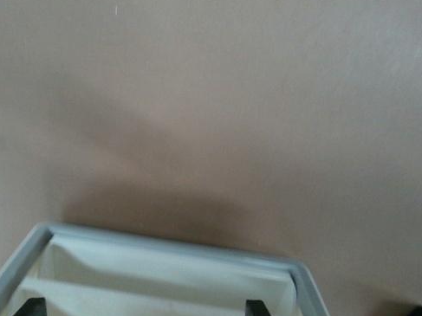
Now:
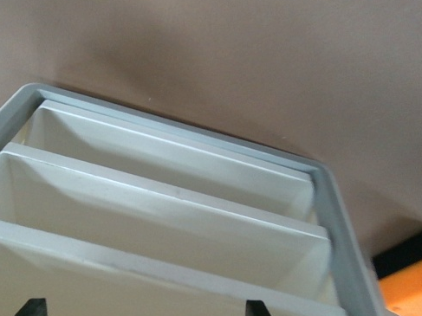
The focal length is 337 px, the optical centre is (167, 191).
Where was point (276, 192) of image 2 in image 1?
[263, 292]
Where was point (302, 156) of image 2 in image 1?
[280, 256]
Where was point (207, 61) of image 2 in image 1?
[183, 191]
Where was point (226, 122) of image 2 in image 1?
[208, 236]
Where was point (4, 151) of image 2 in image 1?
[21, 285]
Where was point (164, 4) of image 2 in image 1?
[143, 155]
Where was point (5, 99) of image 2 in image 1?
[21, 237]
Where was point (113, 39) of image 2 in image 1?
[106, 183]
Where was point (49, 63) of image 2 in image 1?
[57, 205]
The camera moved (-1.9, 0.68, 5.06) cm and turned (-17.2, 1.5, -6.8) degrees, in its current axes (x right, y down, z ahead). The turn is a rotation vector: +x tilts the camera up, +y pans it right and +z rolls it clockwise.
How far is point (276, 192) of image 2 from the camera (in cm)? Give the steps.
In image 1: (263, 292)
Lens distortion: small
Corrected for the turn = (263, 292) rotated by (17.2, -1.5, 6.8) degrees = (243, 197)
Disparity in x = 243 − 276 = -33 px
Pixels from centre = 243 − 167 = 76 px
Depth = (focal length × move right − pixels from centre × move ahead) ÷ disparity = (337 × (-1.9) − 76 × 5.06) ÷ (-33) = (-640.3 − 384.56) ÷ (-33) = -1024.86 ÷ (-33) = 31.1 cm
